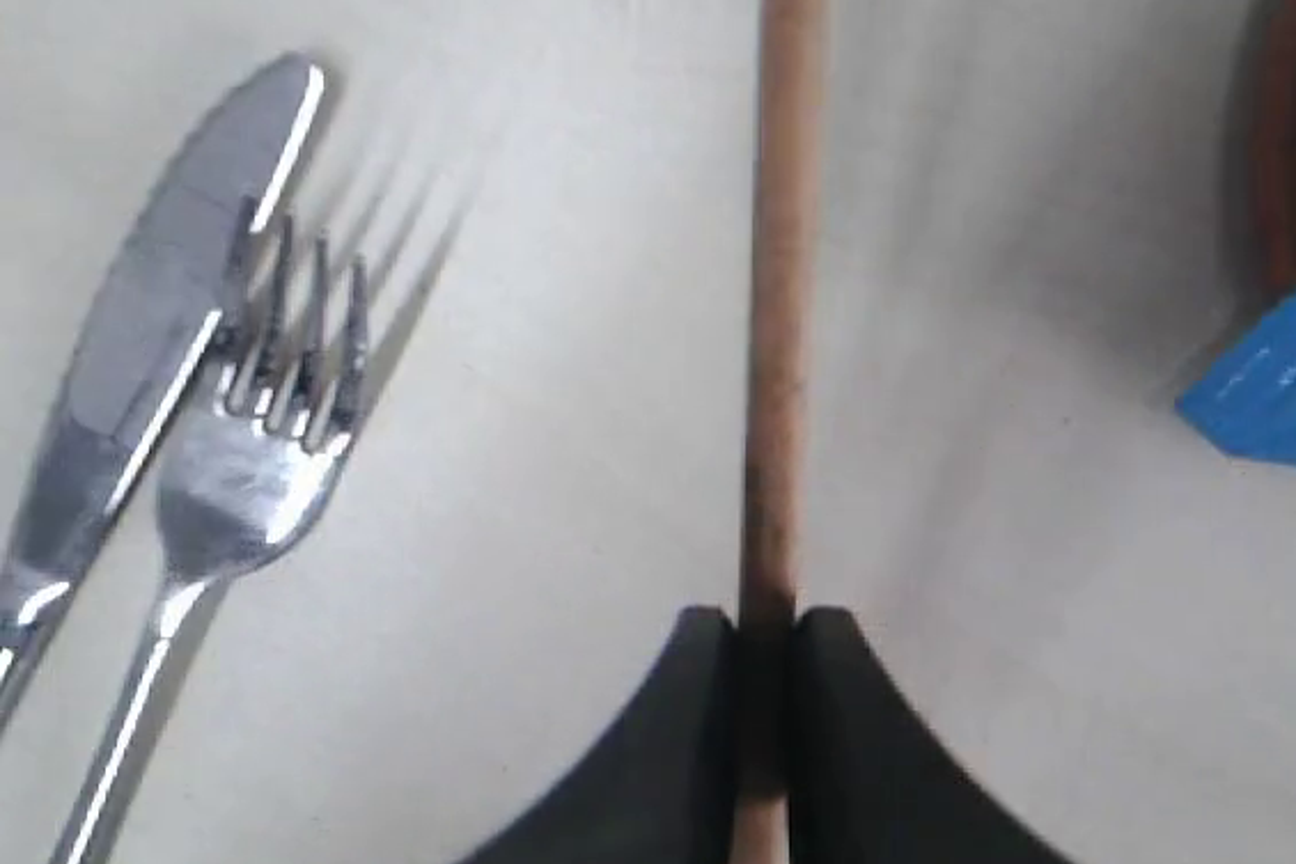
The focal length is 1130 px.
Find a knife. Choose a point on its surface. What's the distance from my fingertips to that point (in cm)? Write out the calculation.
Where the fingertips would meet: pixel (747, 724), depth ~ 12.0 cm
Knife: pixel (154, 315), depth ~ 17.6 cm
Forward = object depth - fingertip depth = 17.6 - 12.0 = 5.6 cm
Right of the fingertips ~ -9.1 cm
Down from the fingertips ~ -4.8 cm
Distance = sqrt(forward**2 + right**2 + down**2) = sqrt(5.6**2 + (-9.1)**2 + (-4.8)**2) = 11.7 cm
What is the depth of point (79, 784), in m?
0.203
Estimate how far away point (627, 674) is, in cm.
19.4
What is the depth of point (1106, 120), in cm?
16.4
